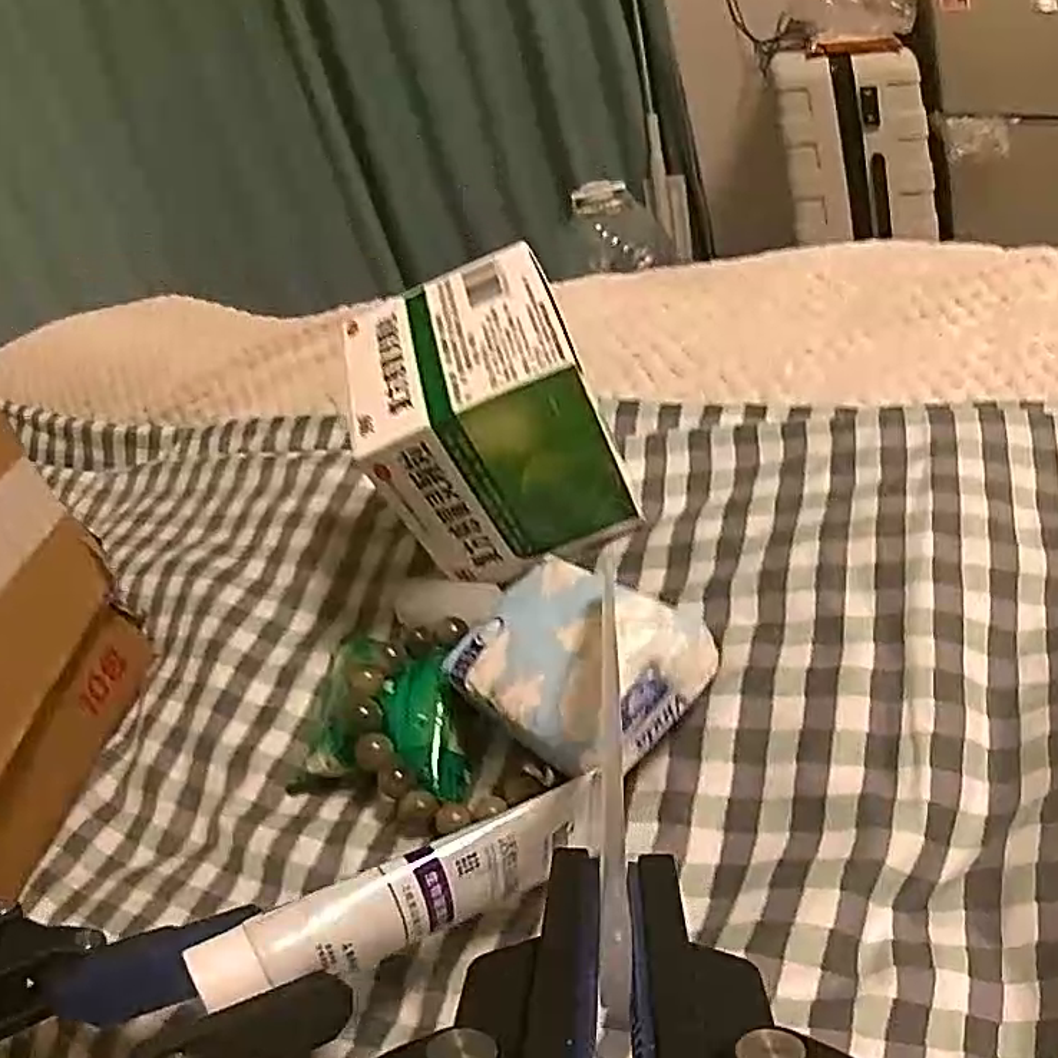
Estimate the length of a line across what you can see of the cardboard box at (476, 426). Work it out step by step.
True size ≈ 7.4 cm
Edges: (366, 472), (583, 382)
Size in the image = √((583 - 366)² + (472 - 382)²) = 235 px
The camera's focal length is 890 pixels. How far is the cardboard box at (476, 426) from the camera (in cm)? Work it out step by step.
Depth = focal length × true size / size in the image = 890 × 7.4 / 235 = 28.0 cm
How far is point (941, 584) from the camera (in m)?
0.255
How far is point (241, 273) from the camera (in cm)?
173.4
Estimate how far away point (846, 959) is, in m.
0.195
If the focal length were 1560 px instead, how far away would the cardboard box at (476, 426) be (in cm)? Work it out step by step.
Depth = focal length × true size / size in the image = 1560 × 7.4 / 235 = 49.1 cm
